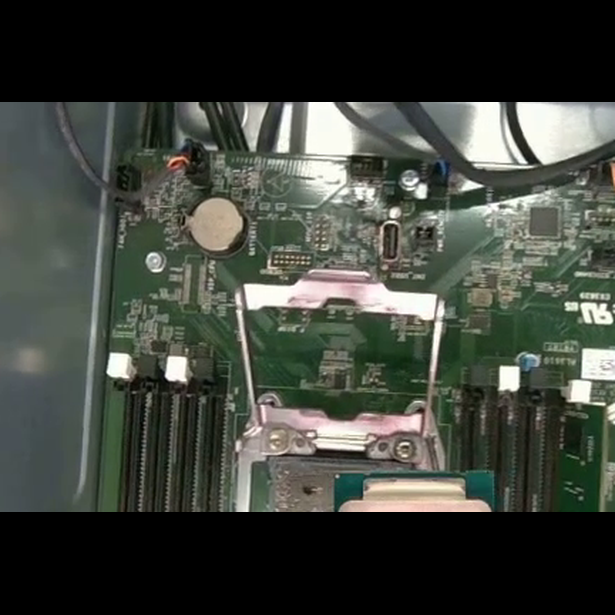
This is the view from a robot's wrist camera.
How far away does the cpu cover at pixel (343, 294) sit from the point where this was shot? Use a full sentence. Looking through the camera, the cpu cover at pixel (343, 294) is about 209 mm away.
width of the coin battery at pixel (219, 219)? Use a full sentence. The width across the coin battery at pixel (219, 219) works out to 24 mm.
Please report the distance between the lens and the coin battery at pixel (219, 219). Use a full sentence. The camera sees the coin battery at pixel (219, 219) at a depth of 208 mm.
